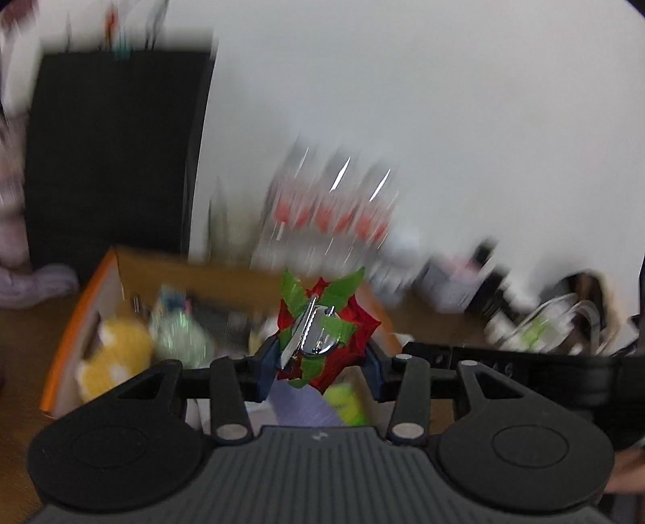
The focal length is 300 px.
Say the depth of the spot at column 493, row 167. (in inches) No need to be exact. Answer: 20 in
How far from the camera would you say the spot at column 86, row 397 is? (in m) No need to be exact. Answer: 0.18 m
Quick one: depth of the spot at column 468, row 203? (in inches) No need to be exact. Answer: 21 in
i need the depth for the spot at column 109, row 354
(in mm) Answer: 213 mm
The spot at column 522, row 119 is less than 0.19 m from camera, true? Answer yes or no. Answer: no
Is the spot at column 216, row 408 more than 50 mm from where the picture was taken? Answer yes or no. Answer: yes
